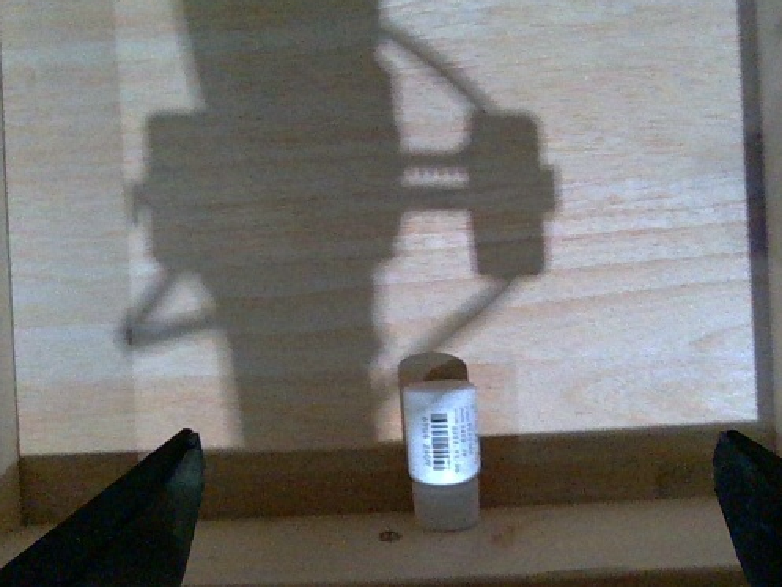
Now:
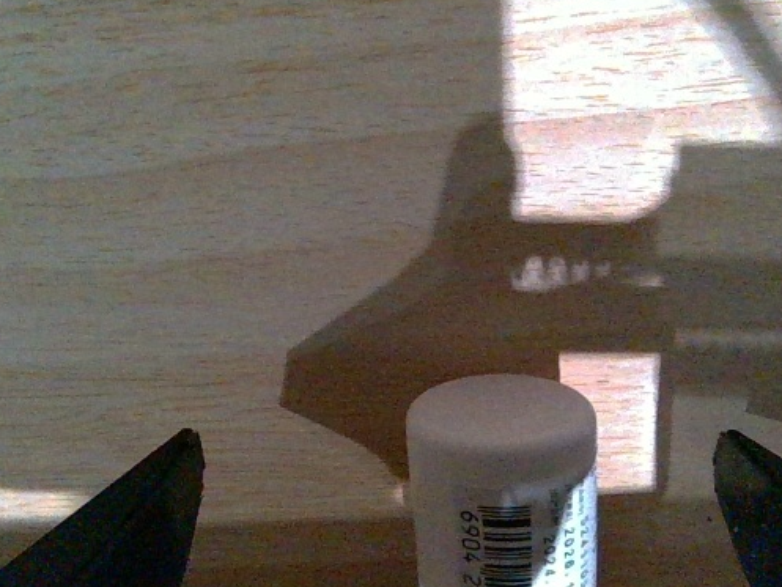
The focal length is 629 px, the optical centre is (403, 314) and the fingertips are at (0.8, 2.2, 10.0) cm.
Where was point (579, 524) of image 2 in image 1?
[467, 425]
